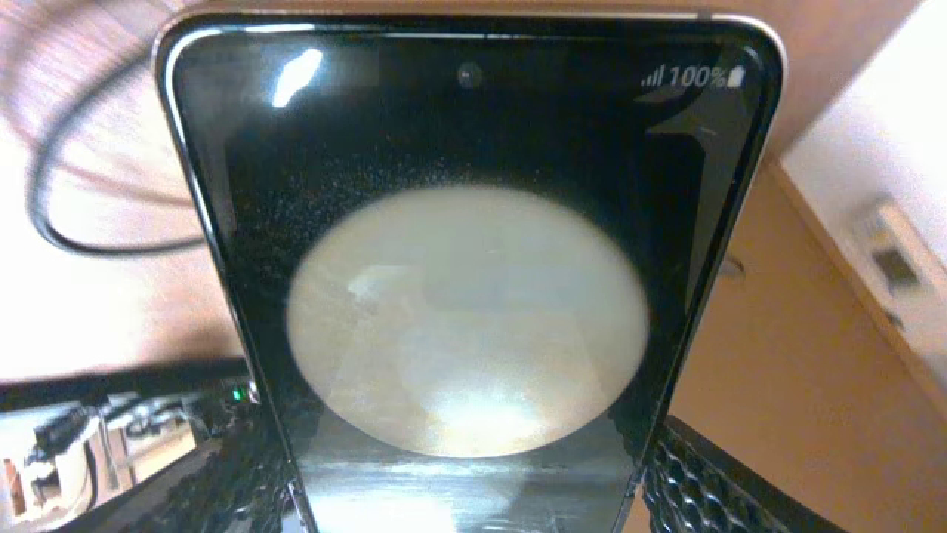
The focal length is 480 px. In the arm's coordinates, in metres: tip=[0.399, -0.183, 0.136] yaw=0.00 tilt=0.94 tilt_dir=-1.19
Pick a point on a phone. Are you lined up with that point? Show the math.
Phone: at (468, 168)
Going straight down, the gripper lands at: (469, 437)
Offset right in the picture ≈ 0.016 m
Offset up in the picture ≈ 0.045 m
Picture right, in the arm's axes = (cos(yaw), sin(yaw)) = (cos(0.00), sin(0.00)) = (1.000, 0.000)
Picture up, in the arm's axes = (-sin(yaw), cos(yaw)) = (0.000, 1.000)
Move = offset right × picture right + offset up × picture up = 0.016 × (1.000, 0.000) + 0.045 × (0.000, 1.000) = (0.016, 0.045) m
Target = tip + move = (0.399, -0.183) + (0.016, 0.045) = (0.415, -0.138) m
Length of the move = √(0.016² + 0.045²) = 0.048 m
Lined up (within 0.02 m)? 0.048 ≥ 0.02, so no
